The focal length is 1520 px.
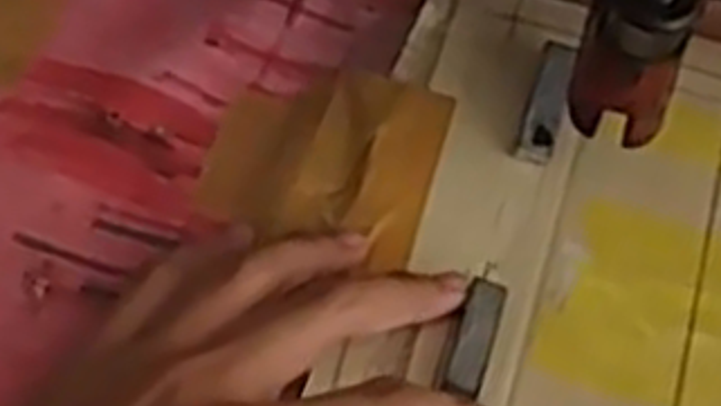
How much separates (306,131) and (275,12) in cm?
4.9

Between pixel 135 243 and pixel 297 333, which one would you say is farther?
pixel 135 243

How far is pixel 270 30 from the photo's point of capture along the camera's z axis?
484mm

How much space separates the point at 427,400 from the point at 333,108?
11.5cm

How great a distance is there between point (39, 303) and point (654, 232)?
7.07 inches

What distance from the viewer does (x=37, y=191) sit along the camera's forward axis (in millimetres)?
440

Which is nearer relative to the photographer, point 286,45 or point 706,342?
point 706,342

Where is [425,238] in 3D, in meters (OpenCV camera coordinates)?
(0.019, 0.010, 0.444)

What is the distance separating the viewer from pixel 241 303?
0.395 metres

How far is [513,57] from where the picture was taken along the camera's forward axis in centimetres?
48.1

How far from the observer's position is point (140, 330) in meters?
0.391

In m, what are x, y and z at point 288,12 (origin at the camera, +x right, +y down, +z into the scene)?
(-0.023, -0.062, 0.489)

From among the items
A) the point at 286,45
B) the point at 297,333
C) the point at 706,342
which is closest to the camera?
the point at 297,333

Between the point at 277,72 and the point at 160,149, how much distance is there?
4.7 cm

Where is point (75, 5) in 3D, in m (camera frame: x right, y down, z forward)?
(-0.091, -0.063, 0.479)

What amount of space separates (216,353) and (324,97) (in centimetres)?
11.8

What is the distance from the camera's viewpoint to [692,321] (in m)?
0.439

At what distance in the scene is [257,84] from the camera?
0.471 m

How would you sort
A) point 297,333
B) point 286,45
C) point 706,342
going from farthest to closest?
point 286,45 → point 706,342 → point 297,333

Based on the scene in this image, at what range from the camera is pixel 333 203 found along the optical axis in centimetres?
44.8

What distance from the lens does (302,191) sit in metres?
0.449

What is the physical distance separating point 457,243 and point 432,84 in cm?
5.7
